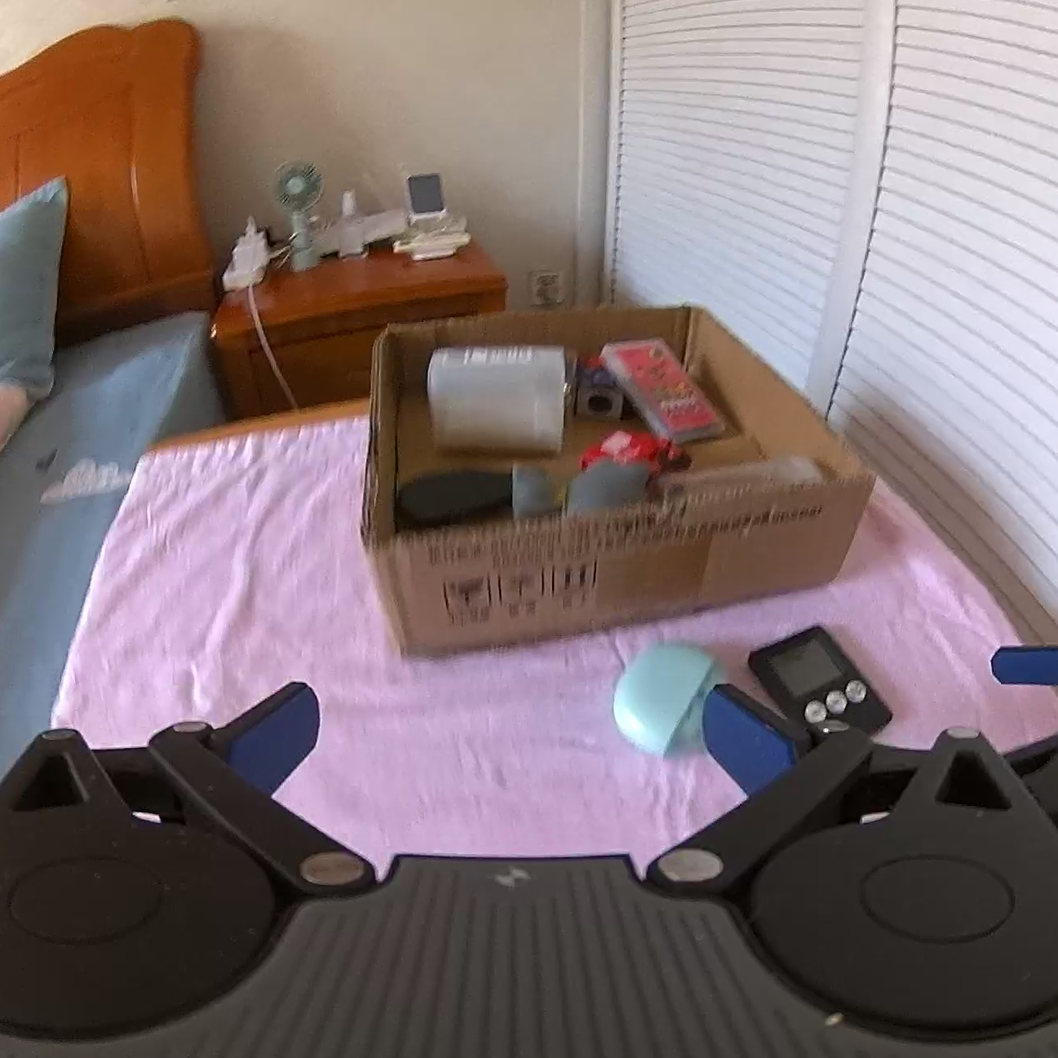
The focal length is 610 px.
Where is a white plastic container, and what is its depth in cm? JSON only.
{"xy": [498, 398], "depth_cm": 35.7}
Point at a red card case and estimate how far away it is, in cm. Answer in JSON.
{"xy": [661, 390], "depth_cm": 39.1}
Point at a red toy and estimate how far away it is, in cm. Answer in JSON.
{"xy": [625, 451], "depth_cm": 33.4}
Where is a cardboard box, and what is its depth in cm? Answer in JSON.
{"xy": [617, 561], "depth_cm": 26.5}
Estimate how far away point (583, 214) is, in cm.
120.7
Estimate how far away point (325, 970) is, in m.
0.043
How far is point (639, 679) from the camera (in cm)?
25.5
